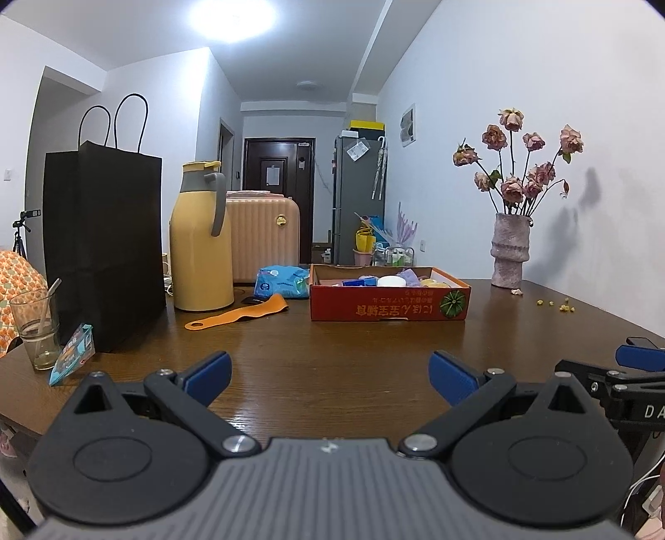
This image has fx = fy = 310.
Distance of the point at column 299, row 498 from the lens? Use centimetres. It's about 4.3 cm away.
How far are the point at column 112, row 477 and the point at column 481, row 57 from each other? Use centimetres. approx 183.2 cm
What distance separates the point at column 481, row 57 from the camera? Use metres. It's about 1.174 m away.
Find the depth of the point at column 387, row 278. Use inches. 25.0 in.
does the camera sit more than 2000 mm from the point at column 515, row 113 nope
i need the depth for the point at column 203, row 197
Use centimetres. Estimated at 56.4 cm.
